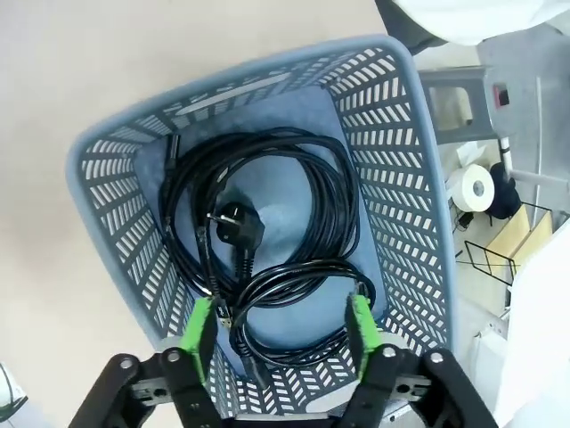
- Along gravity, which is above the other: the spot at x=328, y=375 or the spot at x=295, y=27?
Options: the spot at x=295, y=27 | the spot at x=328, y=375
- the spot at x=328, y=375
